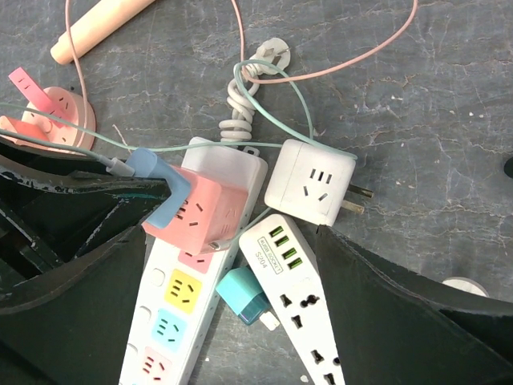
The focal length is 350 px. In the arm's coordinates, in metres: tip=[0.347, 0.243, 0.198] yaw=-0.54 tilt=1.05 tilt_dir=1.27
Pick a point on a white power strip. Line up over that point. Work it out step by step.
White power strip: pixel (273, 245)
Where the gripper would land: (305, 234)
Error right in the picture: about -0.025 m
Error up in the picture: about -0.008 m
Picture right, in the arm's axes = (cos(yaw), sin(yaw)) = (cos(-0.54), sin(-0.54)) = (0.858, -0.514)
Picture up, in the arm's axes = (-sin(yaw), cos(yaw)) = (0.514, 0.858)
Move = error right * picture right + error up * picture up = -0.025 * (0.858, -0.514) + (-0.008) * (0.514, 0.858) = (-0.026, 0.006) m
Goal = tip + move = (0.347, 0.243) + (-0.026, 0.006) = (0.321, 0.249) m
Distance to move = sqrt((-0.026)^2 + 0.006^2) = 0.027 m
Lined up before the move (within 0.02 m)? 0.027 >= 0.02, so no
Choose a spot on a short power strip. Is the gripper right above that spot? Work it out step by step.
Short power strip: pixel (170, 325)
Where the gripper would land: (305, 234)
Error right in the picture: about -0.131 m
Error up in the picture: about -0.087 m
Picture right, in the arm's axes = (cos(yaw), sin(yaw)) = (cos(-0.54), sin(-0.54)) = (0.858, -0.514)
Picture up, in the arm's axes = (-sin(yaw), cos(yaw)) = (0.514, 0.858)
Move = error right * picture right + error up * picture up = -0.131 * (0.858, -0.514) + (-0.087) * (0.514, 0.858) = (-0.157, -0.007) m
Goal = tip + move = (0.347, 0.243) + (-0.157, -0.007) = (0.190, 0.236) m
Distance to move = sqrt((-0.157)^2 + (-0.007)^2) = 0.157 m
Lined up (within 0.02 m)? 0.157 >= 0.02, so no
